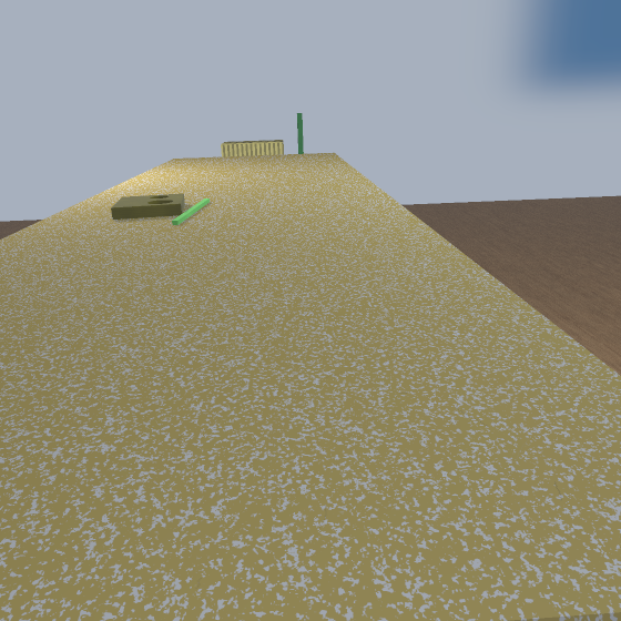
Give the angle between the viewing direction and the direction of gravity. 69 degrees
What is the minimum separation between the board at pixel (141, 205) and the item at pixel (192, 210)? 0.3 inches
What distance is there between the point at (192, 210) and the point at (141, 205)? 3.1 inches
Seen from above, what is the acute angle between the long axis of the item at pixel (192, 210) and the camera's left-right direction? 87 degrees
